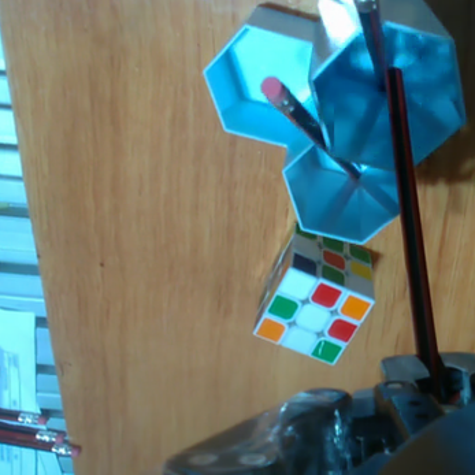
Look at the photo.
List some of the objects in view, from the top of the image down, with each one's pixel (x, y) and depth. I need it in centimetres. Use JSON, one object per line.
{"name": "light blue plastic container", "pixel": [275, 43], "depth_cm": 34.0}
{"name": "light blue plastic container", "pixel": [326, 200], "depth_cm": 33.9}
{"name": "rubik's cube", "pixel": [318, 294], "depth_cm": 35.7}

